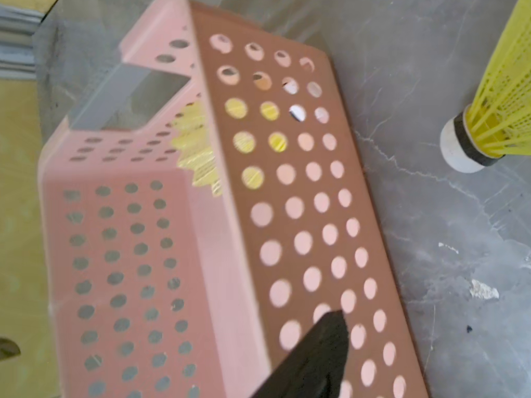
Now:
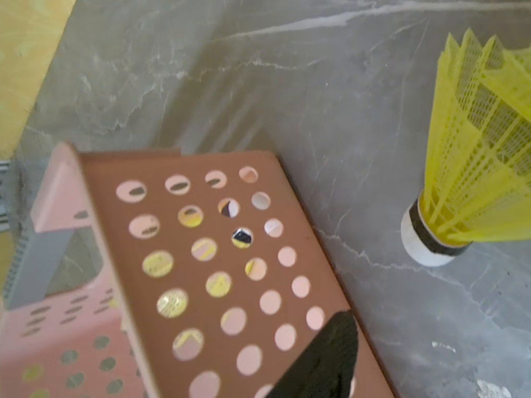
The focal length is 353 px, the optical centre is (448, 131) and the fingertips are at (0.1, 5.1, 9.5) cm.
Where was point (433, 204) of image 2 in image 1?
[481, 112]
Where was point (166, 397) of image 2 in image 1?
[239, 212]
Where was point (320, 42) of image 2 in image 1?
out of view
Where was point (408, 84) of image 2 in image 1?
[469, 18]
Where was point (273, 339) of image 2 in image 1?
[313, 200]
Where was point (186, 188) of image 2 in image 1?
[260, 57]
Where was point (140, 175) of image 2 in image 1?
[229, 33]
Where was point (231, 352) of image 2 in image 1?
[282, 196]
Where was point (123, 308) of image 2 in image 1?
[211, 132]
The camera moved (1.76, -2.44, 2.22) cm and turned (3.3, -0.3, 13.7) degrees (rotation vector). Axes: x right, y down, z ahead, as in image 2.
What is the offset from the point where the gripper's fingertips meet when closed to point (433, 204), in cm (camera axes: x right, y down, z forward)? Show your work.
Match in image 1: (481, 112)
Lens distortion: small
Without the rotation = (481, 112) rotated by (-3.3, 0.3, -13.7) degrees = (480, 125)
Disparity in y = 125 − 204 = -79 px
Pixels from centre = 125 − 131 = -6 px
Depth = (focal length × move down − pixels from centre × move ahead) / disparity = (353 × (-2.44) − (-6) × 2.22) / (-79) = (-861.32 − (-13.32)) / (-79) = -848 / (-79) = 10.7 cm
Right of the camera = (x − centre x) × depth / focal length = (433 − 448) × 10.7 / 353 = -0.5 cm
Down from the camera = (y − centre y) × depth / focal length = (204 − 131) × 10.7 / 353 = 2.2 cm
From the fingertips = (right, down, depth) − fingertips = (-0.5, 2.2, 10.7) − (0.1, 5.1, 9.5) = (-0.6, -2.9, 1.2) cm
Between the fingers? no
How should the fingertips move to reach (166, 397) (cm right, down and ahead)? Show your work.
Match in image 1: (239, 212)
Lens distortion: small, but non-square pixels can throw off triangulation
Estimated depth ≈ 10.6 cm
Right of the camera ≈ -8.6 cm
Down from the camera ≈ 7.5 cm
From the fingertips = (right, down, depth) − fingertips = (-8.6, 7.5, 10.6) − (0.1, 5.1, 9.5) = (-8.7, 2.4, 1.1) cm
Between the fingers? no
